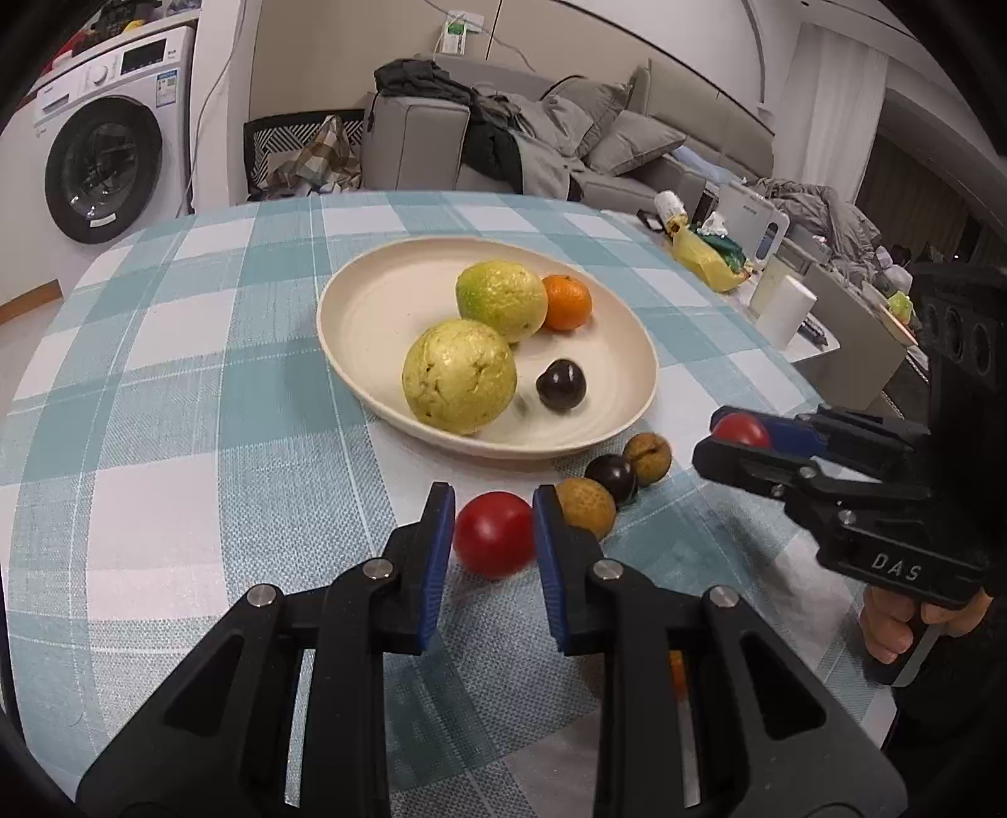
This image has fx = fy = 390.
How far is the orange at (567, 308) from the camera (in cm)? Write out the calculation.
True span ≈ 3.5 cm
Opposite edges: (566, 276), (568, 330)
Apparent span = √((568 - 566)² + (330 - 276)²) = 54 px
Depth = focal length · true span / apparent span = 390 · 3.5 / 54 = 25.3 cm
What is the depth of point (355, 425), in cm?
17.1
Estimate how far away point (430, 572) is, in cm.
8.0
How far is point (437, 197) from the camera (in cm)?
41.8
